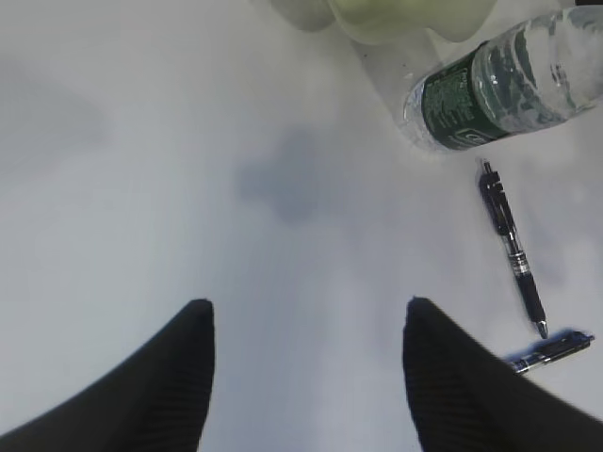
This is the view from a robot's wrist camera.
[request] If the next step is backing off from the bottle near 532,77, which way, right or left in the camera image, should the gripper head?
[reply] Left.
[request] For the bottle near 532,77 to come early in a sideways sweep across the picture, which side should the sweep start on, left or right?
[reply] Right.
